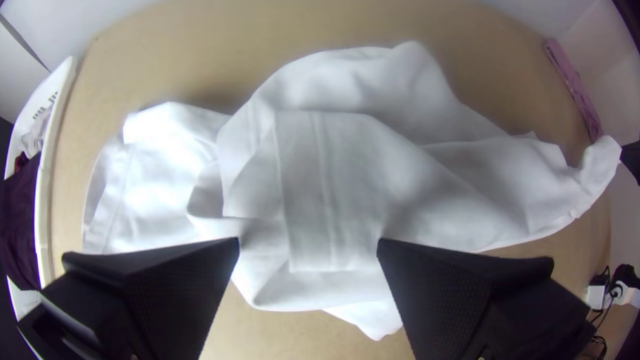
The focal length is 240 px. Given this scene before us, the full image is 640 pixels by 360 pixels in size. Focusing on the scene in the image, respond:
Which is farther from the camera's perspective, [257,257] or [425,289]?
[257,257]

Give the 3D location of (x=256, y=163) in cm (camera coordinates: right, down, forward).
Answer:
(-3.2, -0.9, 11.7)

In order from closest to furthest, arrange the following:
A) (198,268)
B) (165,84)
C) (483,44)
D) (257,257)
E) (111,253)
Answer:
1. (198,268)
2. (257,257)
3. (111,253)
4. (165,84)
5. (483,44)

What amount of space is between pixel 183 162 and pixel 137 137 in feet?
0.251

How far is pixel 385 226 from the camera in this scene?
11.6 centimetres

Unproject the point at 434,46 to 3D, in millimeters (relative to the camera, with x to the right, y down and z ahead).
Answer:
(156, -179, 255)

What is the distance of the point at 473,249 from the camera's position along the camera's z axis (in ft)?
0.417

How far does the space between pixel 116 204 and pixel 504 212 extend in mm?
334

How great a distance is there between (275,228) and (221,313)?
0.119 meters

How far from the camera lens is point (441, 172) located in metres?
0.124

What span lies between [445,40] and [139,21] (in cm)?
47.3

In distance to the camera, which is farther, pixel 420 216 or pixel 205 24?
pixel 205 24

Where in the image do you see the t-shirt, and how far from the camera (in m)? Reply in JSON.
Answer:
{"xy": [330, 179], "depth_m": 0.116}

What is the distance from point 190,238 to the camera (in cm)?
15.7

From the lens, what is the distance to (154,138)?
6.79 inches

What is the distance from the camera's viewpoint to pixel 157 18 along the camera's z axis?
0.771ft

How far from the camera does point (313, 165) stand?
11.7 centimetres

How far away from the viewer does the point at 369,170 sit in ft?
0.393
